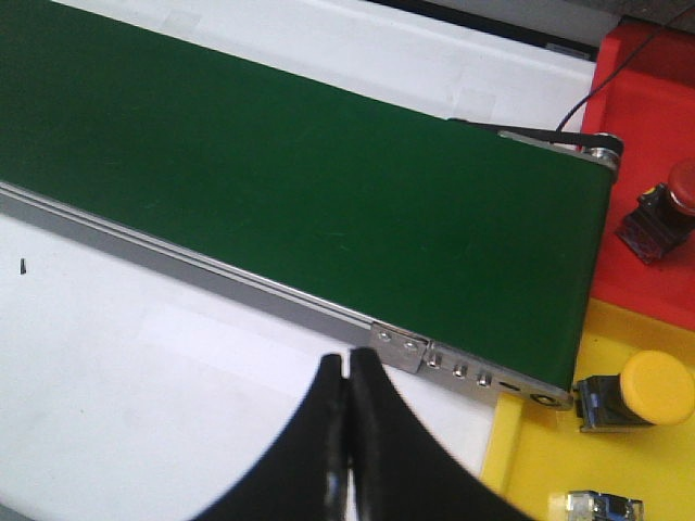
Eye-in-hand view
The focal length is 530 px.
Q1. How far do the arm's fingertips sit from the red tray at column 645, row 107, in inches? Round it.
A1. Approx. 17 in

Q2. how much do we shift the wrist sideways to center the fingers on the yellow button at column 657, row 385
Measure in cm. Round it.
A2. Right: 16 cm

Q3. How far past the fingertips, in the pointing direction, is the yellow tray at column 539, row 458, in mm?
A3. Approx. 163 mm

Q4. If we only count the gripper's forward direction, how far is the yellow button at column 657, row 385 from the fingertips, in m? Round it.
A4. Approx. 0.13 m

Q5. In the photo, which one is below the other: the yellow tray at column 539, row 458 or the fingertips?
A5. The yellow tray at column 539, row 458

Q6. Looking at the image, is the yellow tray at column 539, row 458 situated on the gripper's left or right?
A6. Right

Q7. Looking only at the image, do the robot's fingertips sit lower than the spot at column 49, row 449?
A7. No

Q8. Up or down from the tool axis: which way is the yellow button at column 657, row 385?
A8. Down

